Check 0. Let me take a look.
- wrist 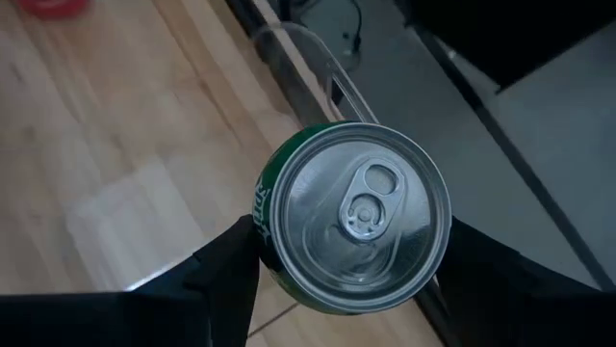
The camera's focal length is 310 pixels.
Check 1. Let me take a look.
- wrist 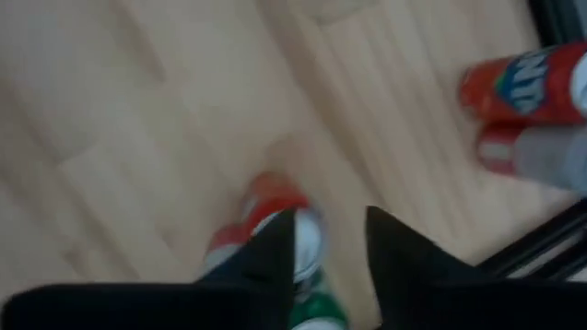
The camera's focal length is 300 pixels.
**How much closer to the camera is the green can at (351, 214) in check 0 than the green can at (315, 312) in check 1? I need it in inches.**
5.4 inches.

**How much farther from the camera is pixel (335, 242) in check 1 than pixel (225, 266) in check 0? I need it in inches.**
10.9 inches.

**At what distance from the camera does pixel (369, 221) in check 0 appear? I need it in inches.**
Approximately 3.4 inches.

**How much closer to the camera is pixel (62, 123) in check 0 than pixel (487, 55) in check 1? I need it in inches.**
2.3 inches.

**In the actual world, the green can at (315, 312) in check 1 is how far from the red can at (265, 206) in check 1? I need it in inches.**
Approximately 3.5 inches.

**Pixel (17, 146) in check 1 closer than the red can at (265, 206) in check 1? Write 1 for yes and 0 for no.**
0

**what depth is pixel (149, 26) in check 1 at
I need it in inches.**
Approximately 11.2 inches.

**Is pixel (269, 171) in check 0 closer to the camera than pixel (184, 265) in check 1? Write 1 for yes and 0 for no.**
1

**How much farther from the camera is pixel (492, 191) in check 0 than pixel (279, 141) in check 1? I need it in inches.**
39.3 inches.

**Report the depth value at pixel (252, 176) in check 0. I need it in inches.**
Approximately 11.6 inches.

